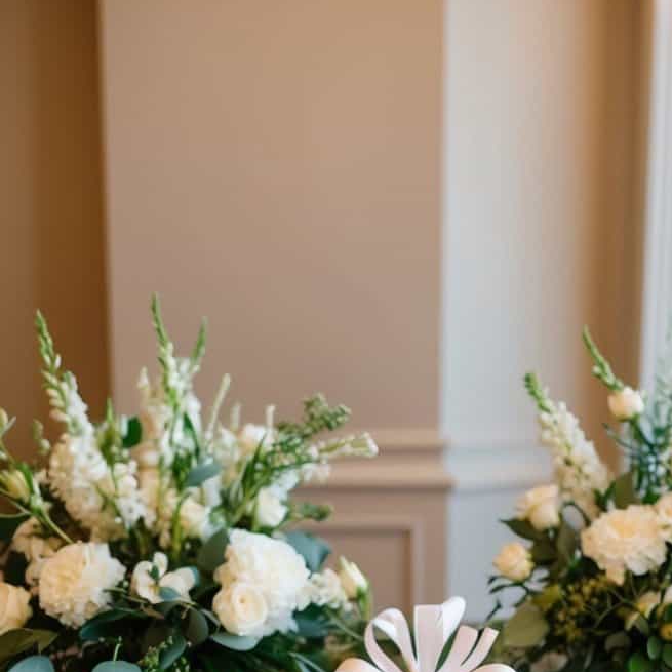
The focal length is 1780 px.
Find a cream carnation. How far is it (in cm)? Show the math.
Position in the image: (262, 580)
Opposite edges: (259, 634), (261, 535)
Size in pixels = sqrt((261 - 259)^2 + (634 - 535)^2) = 99 px
Physical size: about 8.4 cm
Depth = focal length * physical size / size in pixels = 1780 * 8.4 / 99 = 151.0 cm
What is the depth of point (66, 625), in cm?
152.2
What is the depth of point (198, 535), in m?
1.56
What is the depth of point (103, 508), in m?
1.56
